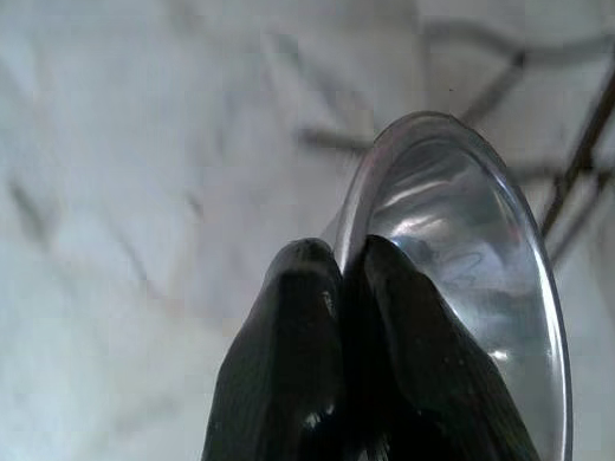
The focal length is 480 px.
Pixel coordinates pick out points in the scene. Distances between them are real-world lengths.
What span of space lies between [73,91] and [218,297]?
0.445 m

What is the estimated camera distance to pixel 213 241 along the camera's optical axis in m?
0.830

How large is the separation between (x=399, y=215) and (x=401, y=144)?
40 mm

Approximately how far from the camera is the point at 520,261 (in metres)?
0.174

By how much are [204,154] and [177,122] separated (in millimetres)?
77

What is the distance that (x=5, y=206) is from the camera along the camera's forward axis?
78.1 cm

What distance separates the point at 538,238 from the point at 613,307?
3.173ft

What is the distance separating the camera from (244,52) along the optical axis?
0.949m

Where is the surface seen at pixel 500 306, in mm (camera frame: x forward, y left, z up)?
(177, -70, -28)

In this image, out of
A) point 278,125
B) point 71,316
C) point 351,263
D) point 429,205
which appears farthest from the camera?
point 278,125

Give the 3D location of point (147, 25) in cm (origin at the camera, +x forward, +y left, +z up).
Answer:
(90.9, 30.4, 38.9)

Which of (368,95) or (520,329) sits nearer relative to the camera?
(520,329)

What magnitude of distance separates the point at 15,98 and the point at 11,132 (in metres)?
0.064

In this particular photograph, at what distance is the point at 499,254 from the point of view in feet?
0.573

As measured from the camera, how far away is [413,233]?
161mm

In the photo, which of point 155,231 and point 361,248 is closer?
point 361,248

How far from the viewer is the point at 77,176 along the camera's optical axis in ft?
2.669

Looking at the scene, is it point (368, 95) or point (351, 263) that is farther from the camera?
point (368, 95)

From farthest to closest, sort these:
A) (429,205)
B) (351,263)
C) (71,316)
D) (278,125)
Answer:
(278,125) → (71,316) → (429,205) → (351,263)

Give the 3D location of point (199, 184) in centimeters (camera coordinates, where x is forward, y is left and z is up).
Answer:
(85.2, 19.1, 8.0)

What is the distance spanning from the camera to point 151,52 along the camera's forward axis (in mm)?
897

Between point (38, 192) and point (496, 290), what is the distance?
81.0 cm

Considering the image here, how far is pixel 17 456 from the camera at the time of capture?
65.6cm
